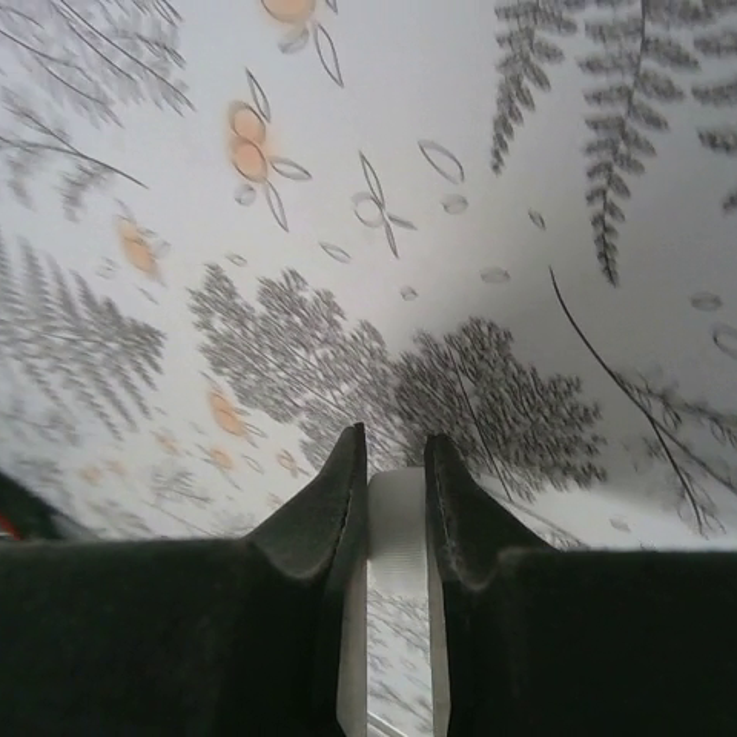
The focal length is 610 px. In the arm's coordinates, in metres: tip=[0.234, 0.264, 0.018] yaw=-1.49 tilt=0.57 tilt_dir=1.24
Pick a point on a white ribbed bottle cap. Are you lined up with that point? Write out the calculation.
White ribbed bottle cap: pixel (395, 530)
Going straight down, the gripper lands at: (415, 429)
Gap right in the picture ≈ 0.008 m, ignoring height (the point only appears left of the landing spot because of the viewpoint)
Gap up in the picture ≈ -0.010 m
Picture right, in the arm's axes = (cos(yaw), sin(yaw)) = (cos(-1.49), sin(-1.49)) = (0.081, -0.997)
Picture up, in the arm's axes = (-sin(yaw), cos(yaw)) = (0.997, 0.081)
Move = gap right × picture right + gap up × picture up = 0.008 × (0.081, -0.997) + (-0.010) × (0.997, 0.081) = (-0.009, -0.009) m
New position = tip + move = (0.234, 0.264) + (-0.009, -0.009) = (0.225, 0.255) m
Distance to move = √((-0.009)² + (-0.009)²) = 0.013 m
Lined up (within 0.02 m)? 0.013 < 0.02, so yes
